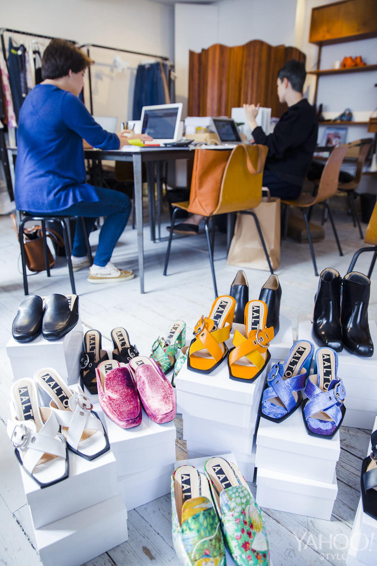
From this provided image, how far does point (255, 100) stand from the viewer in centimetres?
481

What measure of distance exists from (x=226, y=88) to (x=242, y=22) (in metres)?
0.93

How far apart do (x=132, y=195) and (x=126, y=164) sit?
0.71 metres

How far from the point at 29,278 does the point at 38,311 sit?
1.33 m

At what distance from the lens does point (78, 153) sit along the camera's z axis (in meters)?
2.02

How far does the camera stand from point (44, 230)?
7.25 ft

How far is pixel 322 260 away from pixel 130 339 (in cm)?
176

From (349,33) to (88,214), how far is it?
13.3 feet

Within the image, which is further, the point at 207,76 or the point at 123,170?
the point at 207,76

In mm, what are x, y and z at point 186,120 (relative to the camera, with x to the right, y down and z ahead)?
(-20, -1475, 3371)

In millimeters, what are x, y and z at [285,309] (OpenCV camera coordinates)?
(367, 100, 1404)

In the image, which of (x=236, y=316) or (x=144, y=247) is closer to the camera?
(x=236, y=316)

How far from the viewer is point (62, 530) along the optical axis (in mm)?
752

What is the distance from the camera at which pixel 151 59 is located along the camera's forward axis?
5469 mm

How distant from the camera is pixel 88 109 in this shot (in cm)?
504

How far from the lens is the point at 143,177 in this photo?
4387 millimetres

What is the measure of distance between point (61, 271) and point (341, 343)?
194 centimetres

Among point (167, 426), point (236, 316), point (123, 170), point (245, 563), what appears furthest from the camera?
point (123, 170)

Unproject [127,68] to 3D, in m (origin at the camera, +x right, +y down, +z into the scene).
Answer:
(-0.87, -3.05, 5.32)

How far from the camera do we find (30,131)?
190 centimetres

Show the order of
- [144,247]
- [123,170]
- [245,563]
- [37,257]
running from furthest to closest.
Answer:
[123,170], [144,247], [37,257], [245,563]

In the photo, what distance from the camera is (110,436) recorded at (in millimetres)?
850

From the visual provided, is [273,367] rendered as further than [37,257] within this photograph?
No
